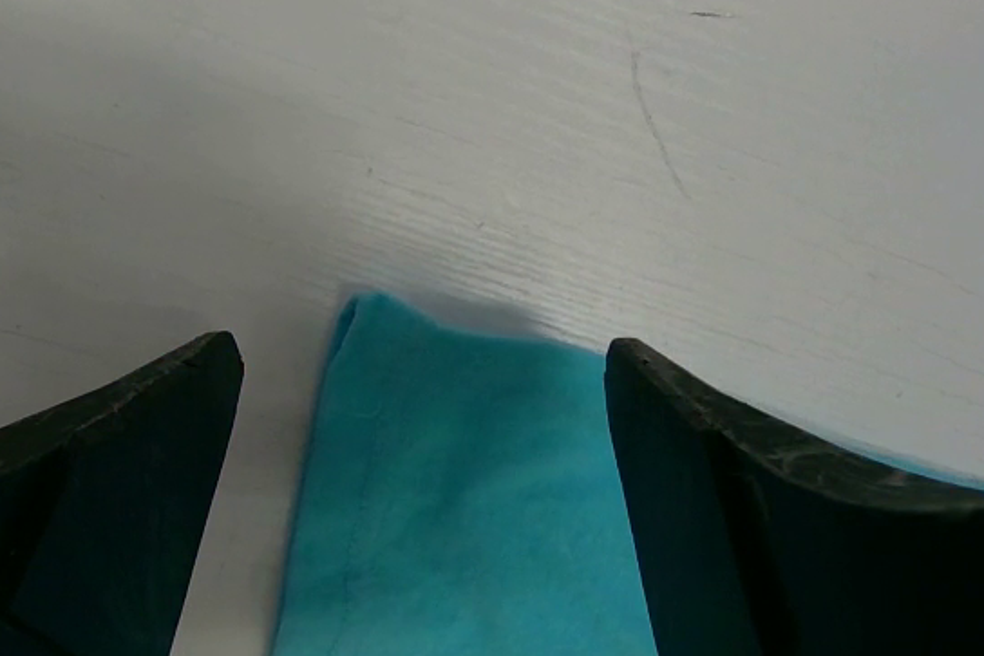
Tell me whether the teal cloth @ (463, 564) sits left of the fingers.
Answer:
no
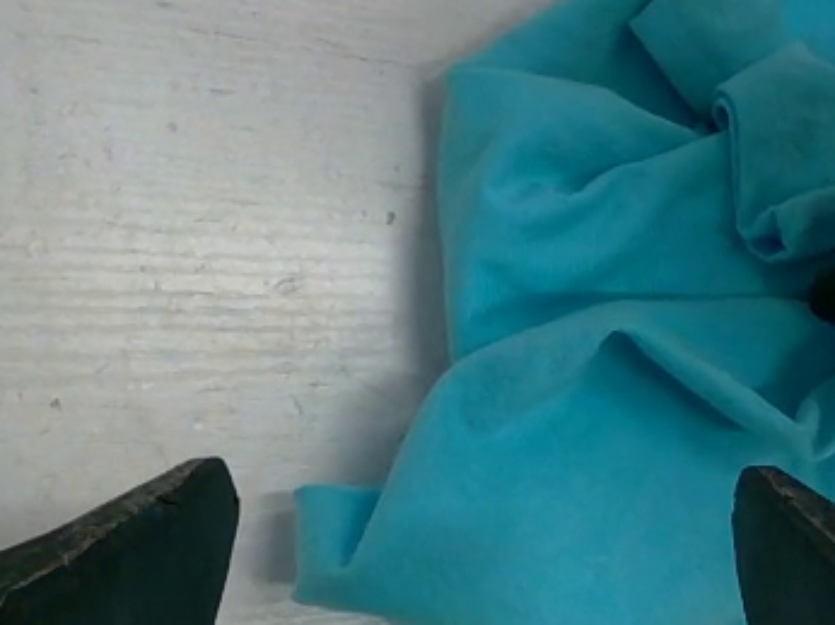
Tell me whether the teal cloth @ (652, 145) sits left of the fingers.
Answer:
no
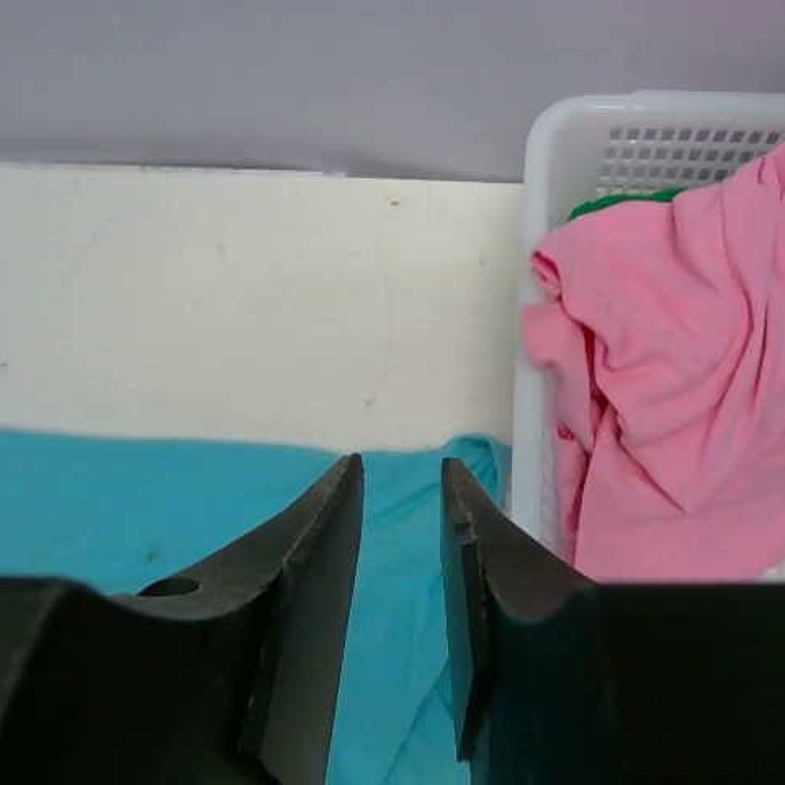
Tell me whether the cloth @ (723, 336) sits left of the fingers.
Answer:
no
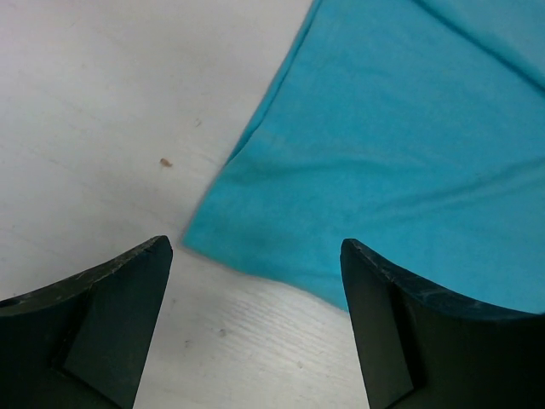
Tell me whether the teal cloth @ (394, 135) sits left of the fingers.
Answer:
no
